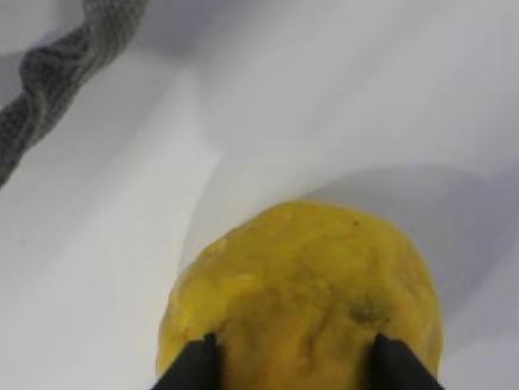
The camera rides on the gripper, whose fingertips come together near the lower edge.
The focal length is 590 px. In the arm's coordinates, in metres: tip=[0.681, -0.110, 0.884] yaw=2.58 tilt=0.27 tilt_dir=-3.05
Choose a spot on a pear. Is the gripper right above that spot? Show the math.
Pear: at (301, 333)
Spot straight below the gripper: (292, 380)
Gap right in the picture ≈ 0.001 m
Gap up in the picture ≈ 0.011 m
Picture right, in the arm's axes = (cos(yaw), sin(yaw)) = (cos(2.58), sin(2.58)) = (-0.846, 0.533)
Picture up, in the arm's axes = (-sin(yaw), cos(yaw)) = (-0.533, -0.846)
Move = gap right * picture right + gap up * picture up = 0.001 * (-0.846, 0.533) + 0.011 * (-0.533, -0.846) = (-0.007, -0.009) m
New position = tip + move = (0.681, -0.110) + (-0.007, -0.009) = (0.674, -0.119) m
Distance to move = sqrt((-0.007)^2 + (-0.009)^2) = 0.011 m
Lined up (within 0.02 m)? 0.011 < 0.02, so yes
